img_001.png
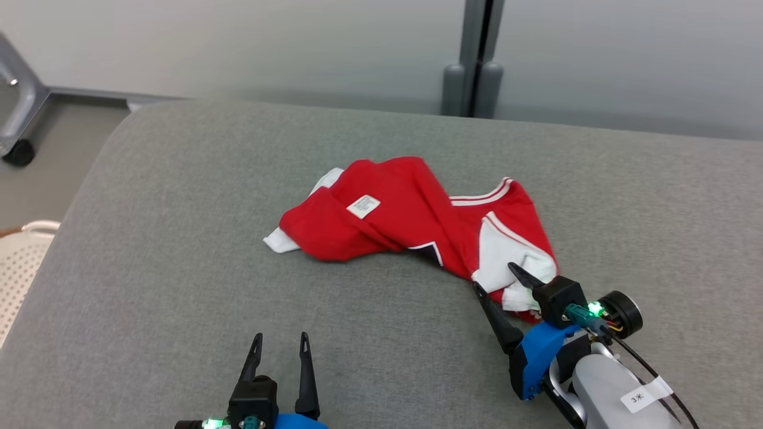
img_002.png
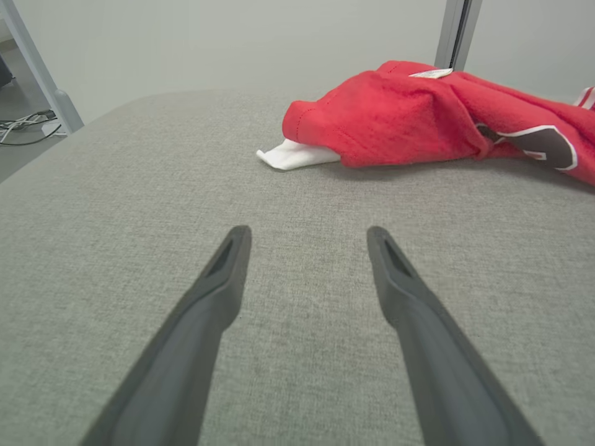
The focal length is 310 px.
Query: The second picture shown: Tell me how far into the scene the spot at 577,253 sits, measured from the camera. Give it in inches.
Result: Around 6.2 in.
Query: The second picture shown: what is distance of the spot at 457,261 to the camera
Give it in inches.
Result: Estimated at 6.5 in.
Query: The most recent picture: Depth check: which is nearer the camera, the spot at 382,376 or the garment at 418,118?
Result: Pretty sure it's the spot at 382,376.
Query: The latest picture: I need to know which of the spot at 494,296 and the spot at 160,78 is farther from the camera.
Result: The spot at 160,78 is deeper.
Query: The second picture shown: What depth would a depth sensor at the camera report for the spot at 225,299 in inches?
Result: Somewhere near 3.2 in.
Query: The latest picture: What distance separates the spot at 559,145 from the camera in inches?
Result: Maybe 7.1 in.
